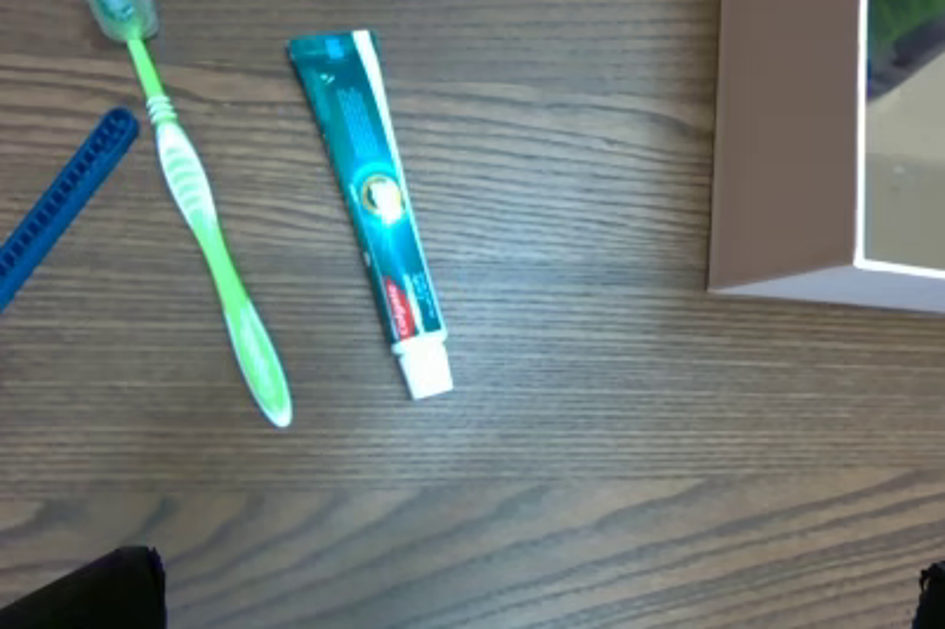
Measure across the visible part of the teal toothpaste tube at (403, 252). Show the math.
Real size ~ 14.3 cm
Endpoints: (328, 34), (450, 386)
Size in pixels = sqrt((450 - 328)**2 + (386 - 34)**2) = 373 px
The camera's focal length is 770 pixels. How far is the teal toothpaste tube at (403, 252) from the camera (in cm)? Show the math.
Distance = focal length * real size / size in pixels = 770 * 14.3 / 373 = 29.5 cm
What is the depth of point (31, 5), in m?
0.276
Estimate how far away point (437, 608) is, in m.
0.297
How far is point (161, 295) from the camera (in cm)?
28.1
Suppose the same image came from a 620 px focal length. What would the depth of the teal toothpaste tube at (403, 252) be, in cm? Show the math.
Distance = focal length * real size / size in pixels = 620 * 14.3 / 373 = 23.8 cm
